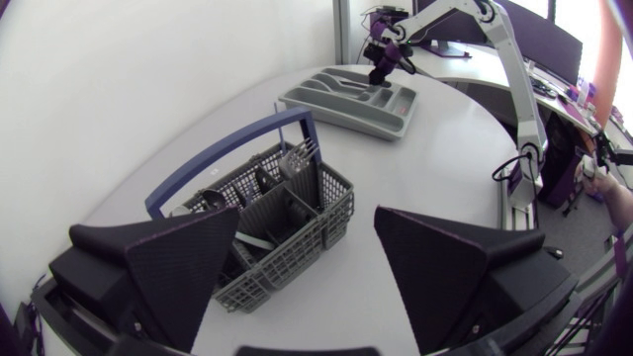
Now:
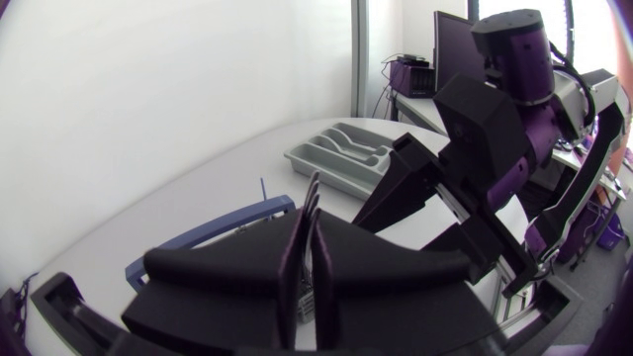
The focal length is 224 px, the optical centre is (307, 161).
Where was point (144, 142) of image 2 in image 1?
[138, 108]
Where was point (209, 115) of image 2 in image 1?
[199, 73]
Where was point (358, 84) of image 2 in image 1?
[341, 33]
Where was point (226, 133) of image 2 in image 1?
[216, 89]
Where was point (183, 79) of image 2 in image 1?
[171, 41]
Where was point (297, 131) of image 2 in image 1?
[286, 80]
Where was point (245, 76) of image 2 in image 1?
[231, 33]
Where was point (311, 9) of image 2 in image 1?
out of view
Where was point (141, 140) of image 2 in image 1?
[135, 106]
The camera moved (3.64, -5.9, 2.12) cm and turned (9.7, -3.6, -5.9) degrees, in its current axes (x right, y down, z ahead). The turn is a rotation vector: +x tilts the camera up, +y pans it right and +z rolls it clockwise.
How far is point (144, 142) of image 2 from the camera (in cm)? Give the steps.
Match in image 1: (138, 108)
Lens distortion: too large to triangulate
Estimated depth ≈ 54.2 cm
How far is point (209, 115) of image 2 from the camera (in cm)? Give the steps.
Match in image 1: (199, 73)
Lens distortion: too large to triangulate
Estimated depth ≈ 69.6 cm
